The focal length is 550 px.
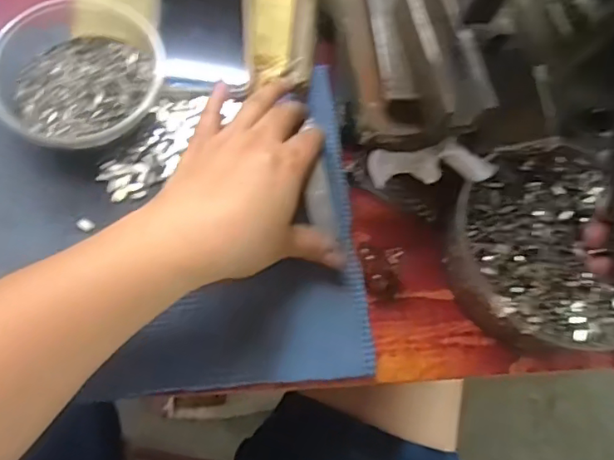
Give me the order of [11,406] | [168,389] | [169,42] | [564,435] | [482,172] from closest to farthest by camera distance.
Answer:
[11,406] → [168,389] → [482,172] → [169,42] → [564,435]

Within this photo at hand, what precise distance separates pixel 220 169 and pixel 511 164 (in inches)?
8.30

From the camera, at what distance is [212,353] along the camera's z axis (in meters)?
0.337

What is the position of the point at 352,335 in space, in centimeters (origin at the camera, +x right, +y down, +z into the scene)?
(2.8, 6.7, 35.9)

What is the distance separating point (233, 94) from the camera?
37.5 centimetres

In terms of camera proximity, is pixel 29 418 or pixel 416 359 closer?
pixel 29 418

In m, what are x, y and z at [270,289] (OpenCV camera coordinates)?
(-0.024, 0.038, 0.352)

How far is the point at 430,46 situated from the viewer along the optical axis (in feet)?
1.023

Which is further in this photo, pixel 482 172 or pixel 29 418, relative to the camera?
pixel 482 172

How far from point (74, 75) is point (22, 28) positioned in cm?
4.5

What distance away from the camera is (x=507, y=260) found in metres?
0.369

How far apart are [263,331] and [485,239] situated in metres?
0.158

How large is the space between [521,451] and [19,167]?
1.114 metres

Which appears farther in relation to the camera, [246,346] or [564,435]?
[564,435]

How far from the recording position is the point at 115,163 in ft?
1.206

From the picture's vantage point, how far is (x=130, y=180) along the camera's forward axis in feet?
1.206

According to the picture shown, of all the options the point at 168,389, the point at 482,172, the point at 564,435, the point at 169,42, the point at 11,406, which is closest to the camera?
the point at 11,406

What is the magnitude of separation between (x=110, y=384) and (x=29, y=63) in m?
0.227

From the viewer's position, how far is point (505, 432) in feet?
3.837

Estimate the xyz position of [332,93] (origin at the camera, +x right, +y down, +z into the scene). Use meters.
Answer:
(0.019, -0.106, 0.424)

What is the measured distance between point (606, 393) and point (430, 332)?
0.958 m

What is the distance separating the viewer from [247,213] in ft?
0.956

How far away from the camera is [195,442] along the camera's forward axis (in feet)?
3.437
